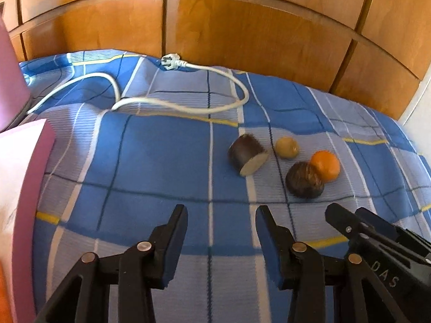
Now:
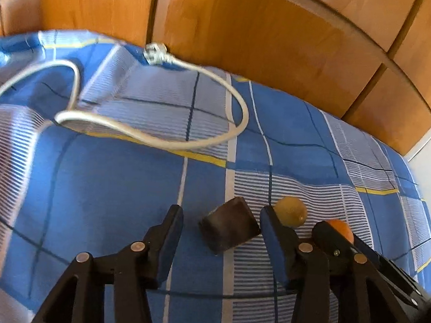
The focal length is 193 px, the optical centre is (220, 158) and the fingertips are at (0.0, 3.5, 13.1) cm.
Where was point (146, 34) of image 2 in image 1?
[161, 48]
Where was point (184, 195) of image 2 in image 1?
[214, 144]
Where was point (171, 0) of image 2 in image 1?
[177, 19]
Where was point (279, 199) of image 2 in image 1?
[278, 139]
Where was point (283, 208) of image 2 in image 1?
[281, 143]
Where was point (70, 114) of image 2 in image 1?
[124, 101]
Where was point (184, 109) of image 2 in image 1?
[203, 93]
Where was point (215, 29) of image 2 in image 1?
[214, 36]
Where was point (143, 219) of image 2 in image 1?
[188, 161]
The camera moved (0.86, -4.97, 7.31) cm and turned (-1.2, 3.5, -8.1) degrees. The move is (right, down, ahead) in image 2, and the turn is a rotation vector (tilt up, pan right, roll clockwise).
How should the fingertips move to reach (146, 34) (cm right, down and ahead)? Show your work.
Same point in image 1: (161, 48)
Lens distortion: too large to triangulate
Estimated depth ≈ 22.1 cm
Right of the camera ≈ -10.7 cm
Down from the camera ≈ -17.7 cm
From the fingertips = (right, down, depth) - fingertips = (-10.7, -17.7, 22.1) - (0.0, 3.5, 13.1) = (-10.7, -21.2, 9.0) cm
Is that point where the fingertips would close? no
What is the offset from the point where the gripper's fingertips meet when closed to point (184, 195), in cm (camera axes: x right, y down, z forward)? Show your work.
Same point in image 1: (214, 144)
Lens distortion: small
With the camera's turn undone = (214, 144) rotated by (1.2, -3.5, 8.1) degrees = (205, 138)
Shift in y = 138 - 195 = -57 px
Pixels from centre = 138 - 158 = -20 px
Depth = (focal length * move down - pixels from centre * move ahead) / shift = (193 * (-4.97) - (-20) * 7.31) / (-57) = (-959.21 - (-146.2)) / (-57) = -813.01 / (-57) = 14.3 cm
Right of the camera = (x - centre x) * depth / focal length = (184 - 220) * 14.3 / 193 = -2.7 cm
Down from the camera = (y - centre y) * depth / focal length = (195 - 158) * 14.3 / 193 = 2.7 cm
From the fingertips = (right, down, depth) - fingertips = (-2.7, 2.7, 14.3) - (0.0, 3.5, 13.1) = (-2.7, -0.8, 1.2) cm
Is that point where the fingertips would close? maybe
